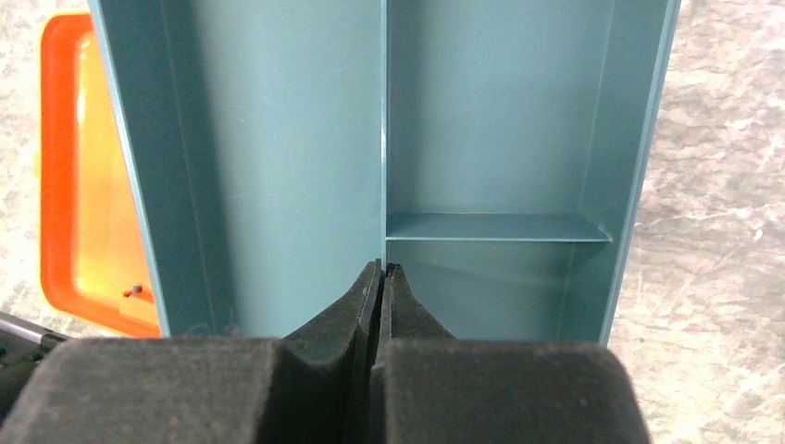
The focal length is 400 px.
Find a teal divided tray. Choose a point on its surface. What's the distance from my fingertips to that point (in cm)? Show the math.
Where the fingertips would meet: at (384, 270), depth ≈ 14.9 cm
Teal divided tray: at (413, 133), depth ≈ 14.5 cm
Forward = object depth − fingertip depth = 14.5 − 14.9 = -0.4 cm
Right of the fingertips ≈ 1.1 cm
Down from the fingertips ≈ -5.0 cm
Total distance = √(forward² + right² + down²) = √((-0.4)² + 1.1² + (-5.0)²) = 5.1 cm
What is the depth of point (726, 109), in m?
0.295
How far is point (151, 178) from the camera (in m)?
0.126
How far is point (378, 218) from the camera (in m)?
0.153
